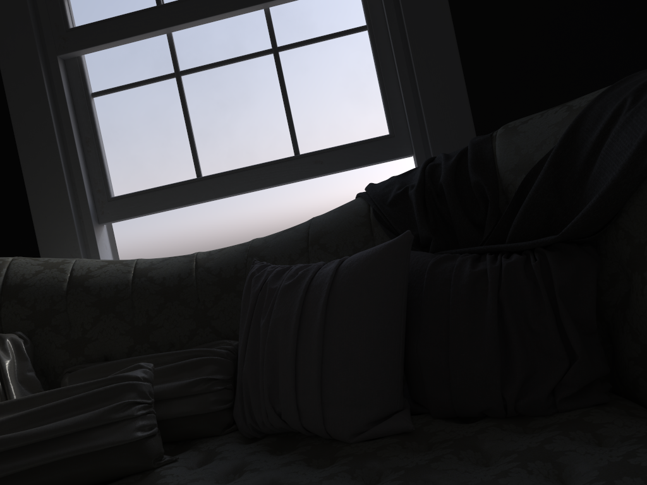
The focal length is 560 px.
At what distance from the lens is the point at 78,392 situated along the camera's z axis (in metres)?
1.39

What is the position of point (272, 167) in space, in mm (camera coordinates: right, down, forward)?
(-213, -359, 2322)

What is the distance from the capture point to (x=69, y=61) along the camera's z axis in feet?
7.84

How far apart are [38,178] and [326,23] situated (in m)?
1.36

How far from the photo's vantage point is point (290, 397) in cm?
129

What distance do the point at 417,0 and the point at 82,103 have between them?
145cm

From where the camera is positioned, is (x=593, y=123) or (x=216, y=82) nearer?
(x=593, y=123)

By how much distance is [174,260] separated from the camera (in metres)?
1.87

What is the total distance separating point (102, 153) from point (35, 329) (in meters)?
0.94

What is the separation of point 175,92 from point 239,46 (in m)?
0.33

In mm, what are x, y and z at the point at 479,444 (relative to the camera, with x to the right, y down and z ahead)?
(302, 370, 1085)

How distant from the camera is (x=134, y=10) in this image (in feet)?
7.65

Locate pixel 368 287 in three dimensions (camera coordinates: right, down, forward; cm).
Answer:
(10, 8, 130)

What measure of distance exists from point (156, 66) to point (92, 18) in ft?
1.06

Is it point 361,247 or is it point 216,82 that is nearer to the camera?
point 361,247

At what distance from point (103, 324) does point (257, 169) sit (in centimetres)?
92

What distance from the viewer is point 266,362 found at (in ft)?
4.42

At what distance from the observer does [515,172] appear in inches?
57.0

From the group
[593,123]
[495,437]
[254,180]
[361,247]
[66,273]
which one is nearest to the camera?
[495,437]

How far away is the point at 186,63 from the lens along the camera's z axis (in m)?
2.37

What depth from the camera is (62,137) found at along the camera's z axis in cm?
237

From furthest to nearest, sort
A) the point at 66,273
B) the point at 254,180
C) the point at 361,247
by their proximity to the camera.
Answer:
the point at 254,180
the point at 66,273
the point at 361,247

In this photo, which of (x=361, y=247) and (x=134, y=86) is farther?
(x=134, y=86)
